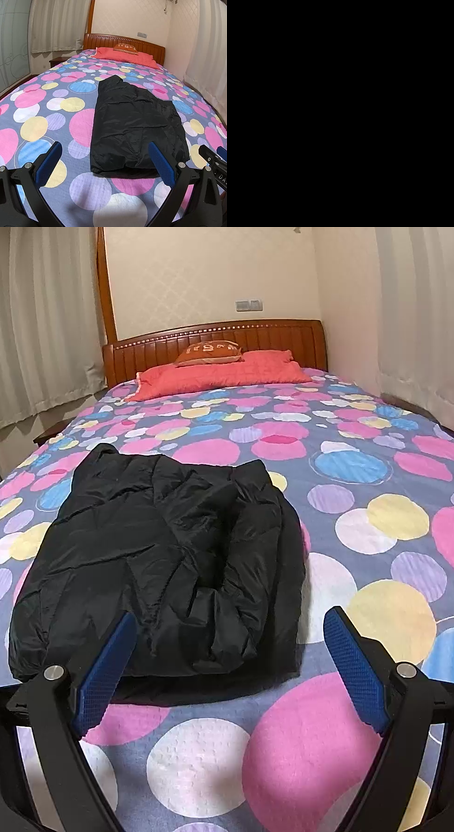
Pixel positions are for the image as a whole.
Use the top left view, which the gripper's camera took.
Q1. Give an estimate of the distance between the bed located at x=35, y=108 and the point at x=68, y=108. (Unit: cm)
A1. 13.9

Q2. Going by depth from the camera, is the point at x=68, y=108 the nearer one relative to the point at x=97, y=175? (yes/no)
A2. no

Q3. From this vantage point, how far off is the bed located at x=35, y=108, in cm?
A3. 34.1

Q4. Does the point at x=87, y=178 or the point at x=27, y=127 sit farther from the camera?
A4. point at x=27, y=127

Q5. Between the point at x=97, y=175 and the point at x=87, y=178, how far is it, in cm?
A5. 2.4

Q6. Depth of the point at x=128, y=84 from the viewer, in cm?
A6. 36.0

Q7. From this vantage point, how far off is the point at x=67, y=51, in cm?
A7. 166.0

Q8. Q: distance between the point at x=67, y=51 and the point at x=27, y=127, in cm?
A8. 195.4

